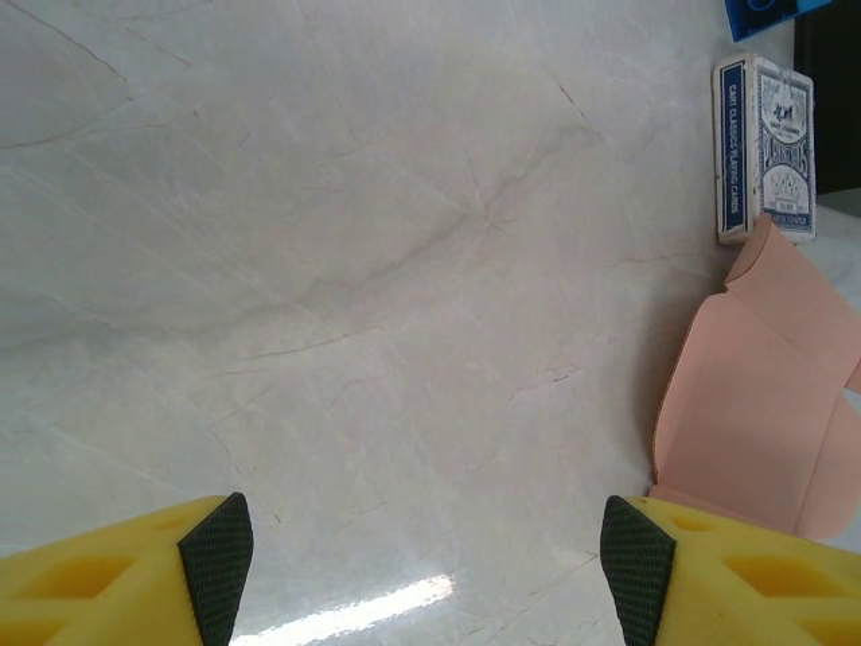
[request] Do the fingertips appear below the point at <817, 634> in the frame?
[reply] No
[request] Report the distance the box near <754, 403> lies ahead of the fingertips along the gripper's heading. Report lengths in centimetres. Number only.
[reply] 16.3
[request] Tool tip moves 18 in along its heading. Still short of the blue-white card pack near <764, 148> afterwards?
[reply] No
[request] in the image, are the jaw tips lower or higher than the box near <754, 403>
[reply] Lower
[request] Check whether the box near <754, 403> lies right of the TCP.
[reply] Yes
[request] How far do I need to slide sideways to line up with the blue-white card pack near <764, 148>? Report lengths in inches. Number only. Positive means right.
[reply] +6.7
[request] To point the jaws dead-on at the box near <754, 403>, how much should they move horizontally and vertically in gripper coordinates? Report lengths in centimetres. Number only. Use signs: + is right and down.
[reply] [+17.5, +8.7]
